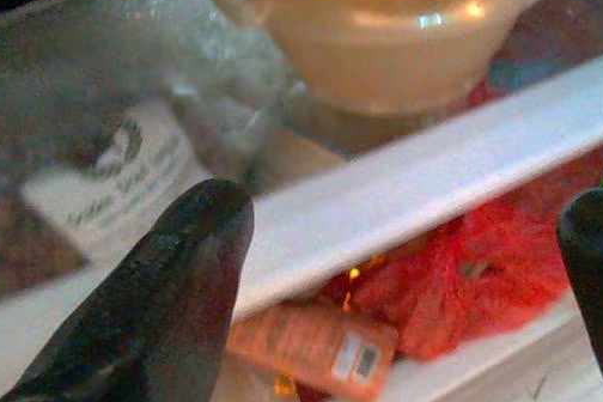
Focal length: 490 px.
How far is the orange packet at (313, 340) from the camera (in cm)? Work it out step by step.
True size: about 5.0 cm
Endpoints: (299, 381), (326, 304)
Size in the image = sqrt((326 - 299)^2 + (381 - 304)^2) = 82 px
Depth = focal length * true size / size in the image = 490 * 5.0 / 82 = 29.9 cm
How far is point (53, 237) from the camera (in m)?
0.194
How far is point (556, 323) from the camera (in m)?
0.327
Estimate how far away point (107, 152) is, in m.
0.200
